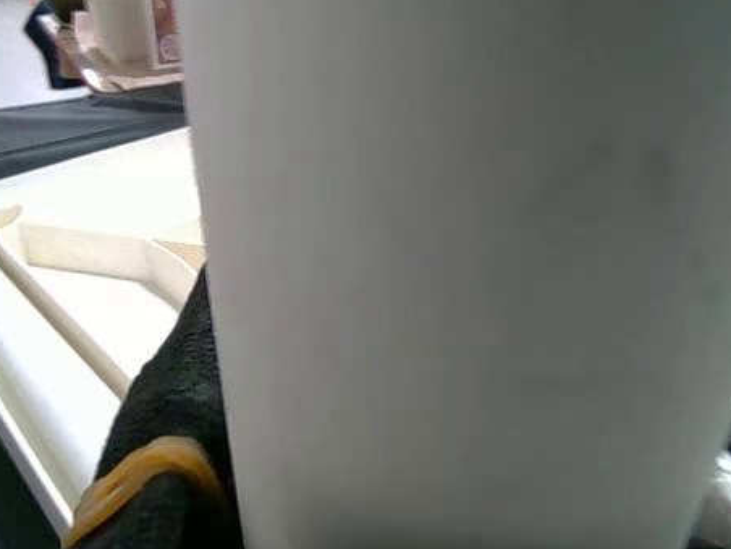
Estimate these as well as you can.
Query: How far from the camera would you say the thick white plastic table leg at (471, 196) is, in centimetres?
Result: 5.2 cm
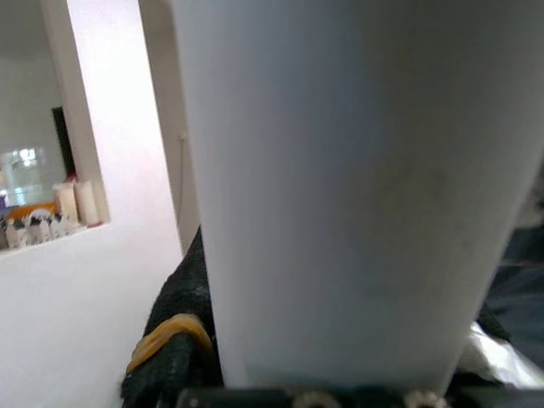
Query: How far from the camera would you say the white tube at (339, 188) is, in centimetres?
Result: 5.0 cm
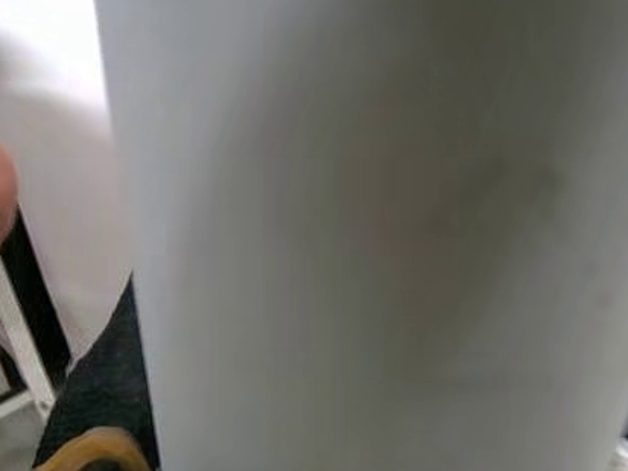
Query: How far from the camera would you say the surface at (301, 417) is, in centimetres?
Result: 6.2 cm
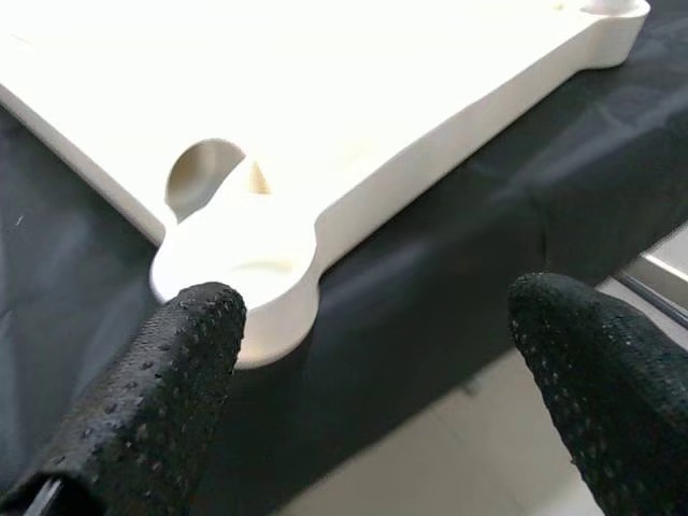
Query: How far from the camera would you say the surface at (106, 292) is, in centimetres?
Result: 20.8 cm
